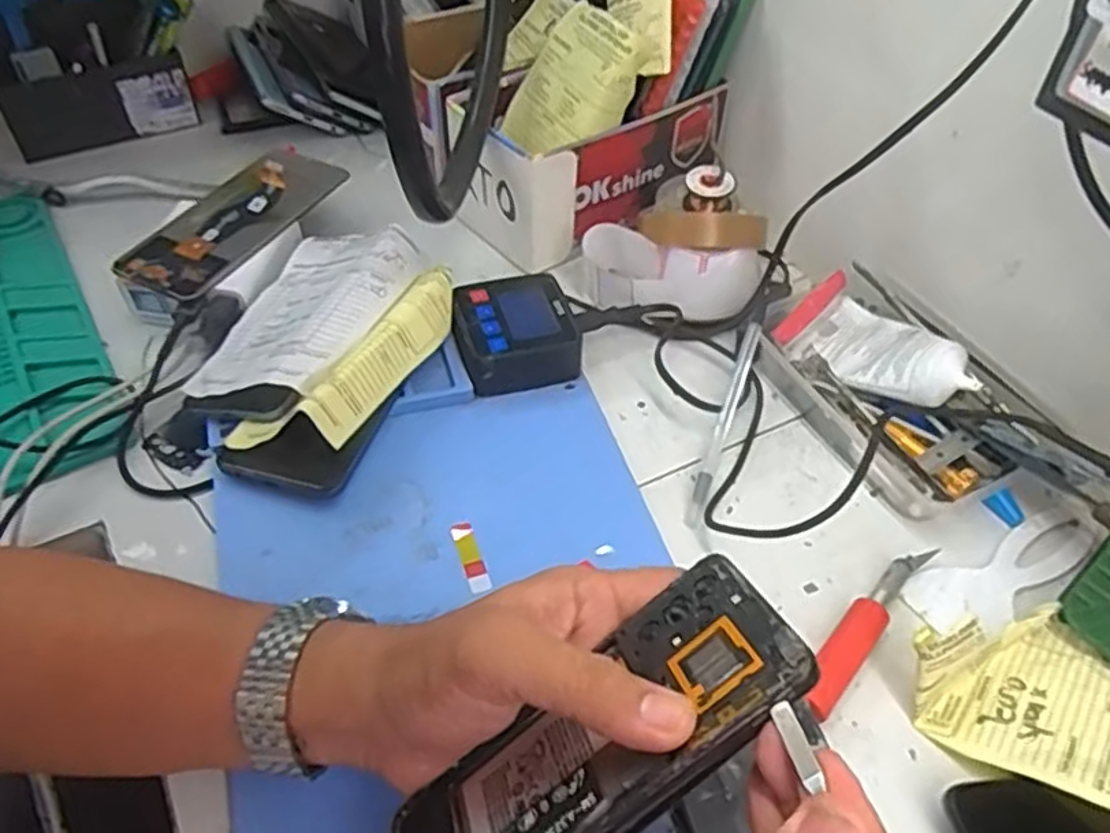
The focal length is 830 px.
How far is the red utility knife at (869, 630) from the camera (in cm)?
40.8
